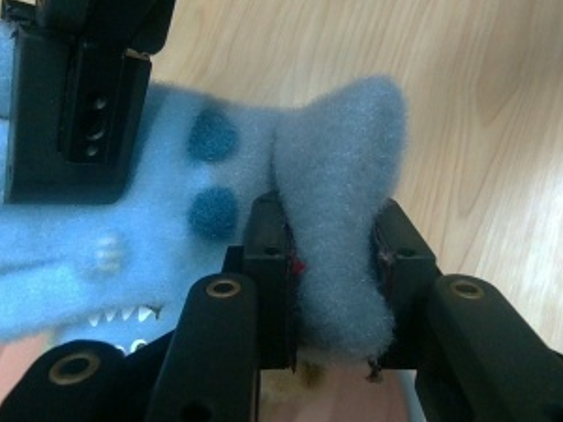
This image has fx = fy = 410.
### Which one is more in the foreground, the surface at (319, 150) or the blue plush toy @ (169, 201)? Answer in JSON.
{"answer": "surface at (319, 150)"}

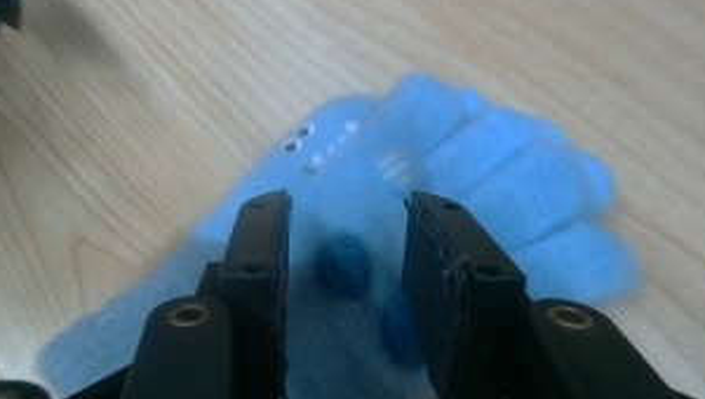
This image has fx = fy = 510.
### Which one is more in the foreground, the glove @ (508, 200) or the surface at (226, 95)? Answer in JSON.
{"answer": "glove @ (508, 200)"}

